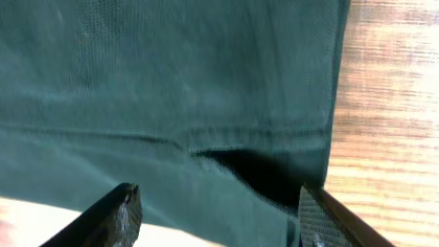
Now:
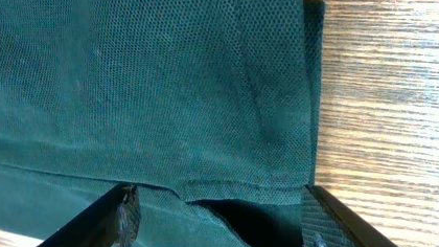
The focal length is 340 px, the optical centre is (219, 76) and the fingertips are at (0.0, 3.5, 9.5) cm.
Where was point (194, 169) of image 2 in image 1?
[197, 116]
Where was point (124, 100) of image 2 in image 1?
[115, 34]
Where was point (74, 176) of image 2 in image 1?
[66, 131]
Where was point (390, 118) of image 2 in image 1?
[421, 45]
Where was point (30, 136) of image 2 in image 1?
[14, 87]
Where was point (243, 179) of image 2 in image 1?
[252, 124]
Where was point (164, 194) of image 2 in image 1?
[165, 146]
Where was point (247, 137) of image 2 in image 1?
[259, 72]
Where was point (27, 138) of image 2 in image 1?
[11, 90]
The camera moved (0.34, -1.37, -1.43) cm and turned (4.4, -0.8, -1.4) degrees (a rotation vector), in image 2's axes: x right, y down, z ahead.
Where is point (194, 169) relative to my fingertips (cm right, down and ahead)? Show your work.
Match in image 1: (197, 116)
Lens distortion: small
With the camera's turn undone = (197, 116) rotated by (-4.4, 0.8, 1.4) degrees = (200, 142)
Parallax in y = 142 - 169 = -27 px
Pixels from centre = 142 - 76 = 66 px
Depth = (focal length * move down - pixels from centre * move ahead) / parallax = (340 * (-1.37) - 66 * (-1.43)) / (-27) = (-465.8 - (-94.38)) / (-27) = -371.42 / (-27) = 13.8 cm
Right of the camera = (x - centre x) * depth / focal length = (194 - 219) * 13.8 / 340 = -1.0 cm
Down from the camera = (y - centre y) * depth / focal length = (169 - 76) * 13.8 / 340 = 3.8 cm
From the fingertips = (right, down, depth) - fingertips = (-1.0, 3.8, 13.8) - (0.0, 3.5, 9.5) = (-1.0, 0.3, 4.3) cm
If I closed now, would that point be between the fingertips? no
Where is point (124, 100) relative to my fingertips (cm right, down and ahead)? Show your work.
Match in image 1: (115, 34)
Lens distortion: small
With the camera's turn undone = (115, 34) rotated by (-4.4, 0.8, 1.4) degrees = (122, 58)
Parallax in y = 58 - 100 = -42 px
Pixels from centre = 58 - 76 = -18 px
Depth = (focal length * move down - pixels from centre * move ahead) / parallax = (340 * (-1.37) - (-18) * (-1.43)) / (-42) = (-465.8 - 25.74) / (-42) = -491.54 / (-42) = 11.7 cm
Right of the camera = (x - centre x) * depth / focal length = (124 - 219) * 11.7 / 340 = -3.3 cm
Down from the camera = (y - centre y) * depth / focal length = (100 - 76) * 11.7 / 340 = 0.8 cm
From the fingertips = (right, down, depth) - fingertips = (-3.3, 0.8, 11.7) - (0.0, 3.5, 9.5) = (-3.3, -2.7, 2.2) cm
If I closed now, would that point be between the fingertips? no
